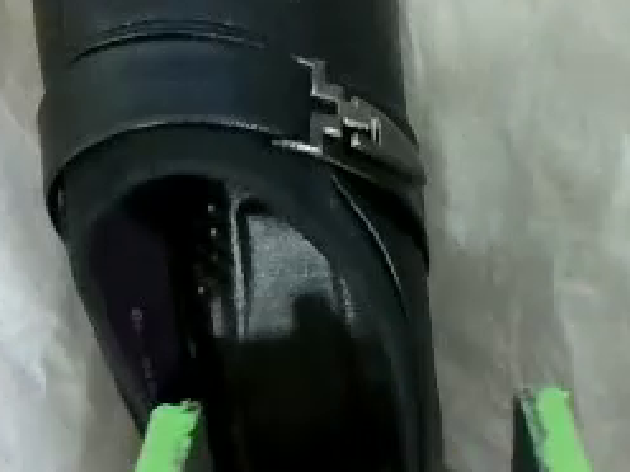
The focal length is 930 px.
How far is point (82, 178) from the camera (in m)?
0.155
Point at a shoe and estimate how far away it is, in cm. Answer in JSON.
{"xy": [229, 153], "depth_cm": 15.2}
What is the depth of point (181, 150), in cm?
15.1
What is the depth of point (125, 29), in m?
0.160
